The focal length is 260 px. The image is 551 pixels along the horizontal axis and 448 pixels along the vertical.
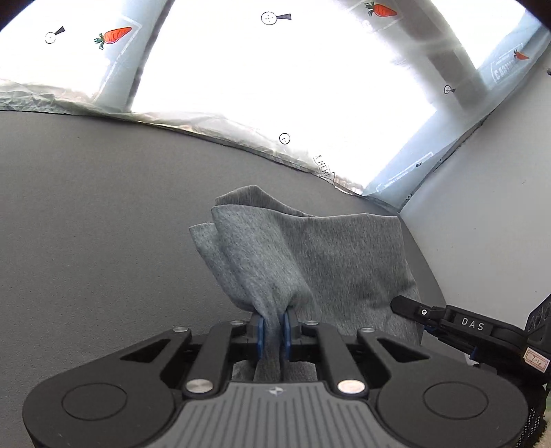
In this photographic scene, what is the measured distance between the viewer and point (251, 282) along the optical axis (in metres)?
0.130

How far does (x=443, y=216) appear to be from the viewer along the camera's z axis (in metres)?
0.693

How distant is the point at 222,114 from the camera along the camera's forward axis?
0.462 m

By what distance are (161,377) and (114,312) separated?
0.192 metres

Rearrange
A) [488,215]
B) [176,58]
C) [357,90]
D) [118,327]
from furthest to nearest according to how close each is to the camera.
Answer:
1. [488,215]
2. [357,90]
3. [176,58]
4. [118,327]

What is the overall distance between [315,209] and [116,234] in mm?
403

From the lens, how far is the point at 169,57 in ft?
1.043

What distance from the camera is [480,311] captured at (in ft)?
1.788

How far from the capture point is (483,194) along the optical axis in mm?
575

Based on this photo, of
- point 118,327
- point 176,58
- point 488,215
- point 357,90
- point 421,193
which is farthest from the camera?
point 421,193

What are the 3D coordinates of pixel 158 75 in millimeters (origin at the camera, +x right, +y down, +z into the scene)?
(-206, -307, 340)

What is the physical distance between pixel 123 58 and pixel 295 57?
315mm

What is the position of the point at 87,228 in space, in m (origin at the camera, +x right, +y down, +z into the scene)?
(-0.217, -0.024, 0.236)

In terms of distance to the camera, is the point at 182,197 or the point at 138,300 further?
the point at 182,197

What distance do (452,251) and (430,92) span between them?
0.476 meters

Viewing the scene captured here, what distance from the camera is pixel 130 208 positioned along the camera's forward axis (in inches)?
11.35

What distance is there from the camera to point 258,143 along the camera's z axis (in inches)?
21.13

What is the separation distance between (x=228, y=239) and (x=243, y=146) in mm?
441

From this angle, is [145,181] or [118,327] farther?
[145,181]

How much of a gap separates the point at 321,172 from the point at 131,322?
22.72 inches

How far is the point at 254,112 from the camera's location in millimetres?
470

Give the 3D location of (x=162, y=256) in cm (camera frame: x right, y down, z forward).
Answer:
(-13.2, 0.9, 28.0)

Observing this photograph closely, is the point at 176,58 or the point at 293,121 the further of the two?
the point at 293,121
